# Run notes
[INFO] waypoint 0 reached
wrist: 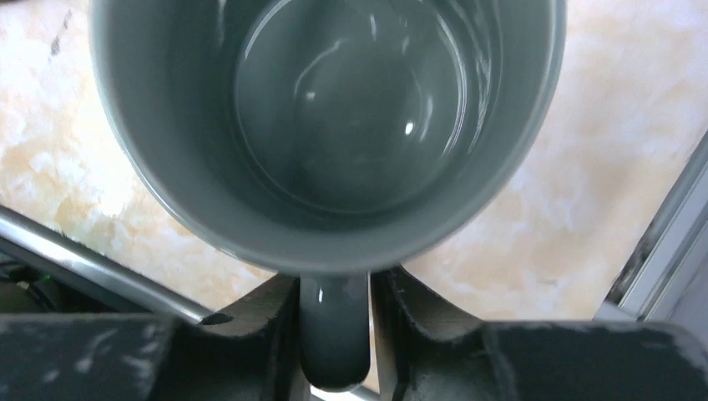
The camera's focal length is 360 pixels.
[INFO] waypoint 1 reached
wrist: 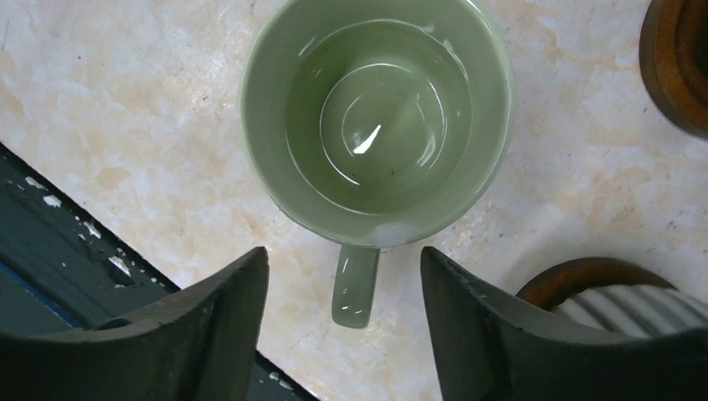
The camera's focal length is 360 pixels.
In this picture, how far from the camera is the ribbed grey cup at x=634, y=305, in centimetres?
Roughly 15.5 cm

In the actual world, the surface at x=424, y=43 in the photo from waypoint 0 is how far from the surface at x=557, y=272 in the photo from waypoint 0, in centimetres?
Roughly 11.6 cm

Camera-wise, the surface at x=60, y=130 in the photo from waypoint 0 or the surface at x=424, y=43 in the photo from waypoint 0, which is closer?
The surface at x=424, y=43 in the photo from waypoint 0

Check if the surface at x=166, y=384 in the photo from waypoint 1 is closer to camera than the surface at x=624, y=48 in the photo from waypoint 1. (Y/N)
Y

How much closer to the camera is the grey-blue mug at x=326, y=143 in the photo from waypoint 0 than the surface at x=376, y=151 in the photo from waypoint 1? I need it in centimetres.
4.8 cm

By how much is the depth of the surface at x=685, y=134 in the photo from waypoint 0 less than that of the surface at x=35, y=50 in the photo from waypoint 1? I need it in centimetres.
6.9 cm

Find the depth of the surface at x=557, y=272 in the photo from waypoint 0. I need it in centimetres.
Roughly 16.2 cm

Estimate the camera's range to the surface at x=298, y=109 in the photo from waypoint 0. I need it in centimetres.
Roughly 14.5 cm

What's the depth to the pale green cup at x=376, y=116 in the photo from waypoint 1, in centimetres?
Roughly 19.2 cm

